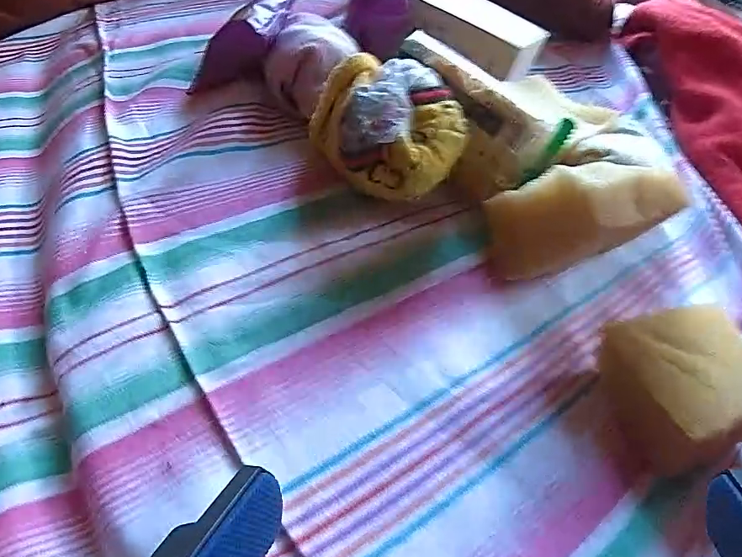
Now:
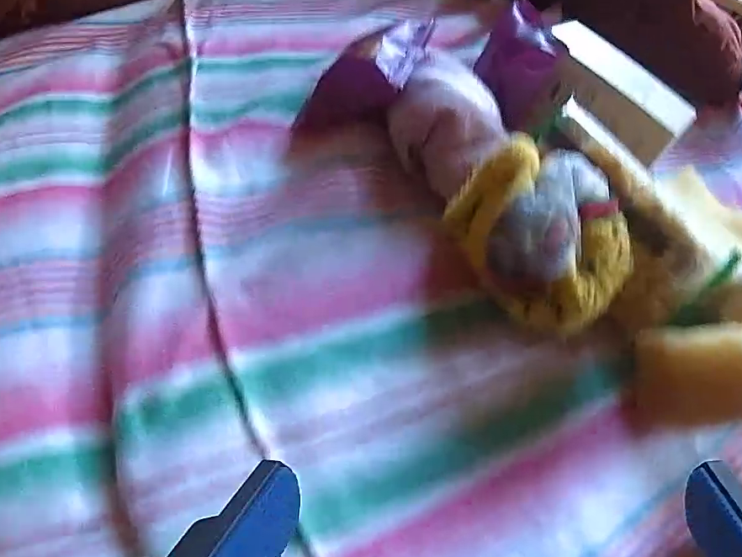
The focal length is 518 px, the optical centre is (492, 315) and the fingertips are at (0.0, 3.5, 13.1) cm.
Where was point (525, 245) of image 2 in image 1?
[363, 128]
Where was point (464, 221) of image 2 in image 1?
[322, 128]
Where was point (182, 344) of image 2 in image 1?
[99, 245]
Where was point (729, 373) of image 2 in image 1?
[560, 205]
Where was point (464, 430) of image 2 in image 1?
[332, 284]
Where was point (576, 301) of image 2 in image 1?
[412, 165]
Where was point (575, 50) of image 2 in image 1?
out of view
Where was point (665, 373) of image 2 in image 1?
[510, 222]
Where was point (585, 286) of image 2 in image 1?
[419, 153]
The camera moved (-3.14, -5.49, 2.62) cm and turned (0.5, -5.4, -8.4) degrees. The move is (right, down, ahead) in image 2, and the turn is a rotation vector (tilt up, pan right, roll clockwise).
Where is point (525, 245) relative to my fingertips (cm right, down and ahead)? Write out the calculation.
Same point in image 1: (363, 128)
Lens distortion: too large to triangulate
Estimated depth ≈ 16.6 cm
Right of the camera = (x - centre x) * depth / focal length = (525 - 492) * 16.6 / 518 = 1.1 cm
Down from the camera = (y - centre y) * depth / focal length = (245 - 315) * 16.6 / 518 = -2.2 cm
From the fingertips = (right, down, depth) - fingertips = (1.1, -2.2, 16.6) - (0.0, 3.5, 13.1) = (1.1, -5.7, 3.5) cm
Between the fingers? no
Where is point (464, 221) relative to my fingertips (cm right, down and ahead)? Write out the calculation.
Same point in image 1: (322, 128)
Lens distortion: too large to triangulate
Estimated depth ≈ 18.9 cm
Right of the camera = (x - centre x) * depth / focal length = (464 - 492) * 18.9 / 518 = -1.0 cm
Down from the camera = (y - centre y) * depth / focal length = (221 - 315) * 18.9 / 518 = -3.4 cm
From the fingertips = (right, down, depth) - fingertips = (-1.0, -3.4, 18.9) - (0.0, 3.5, 13.1) = (-1.0, -6.9, 5.8) cm
Between the fingers? no
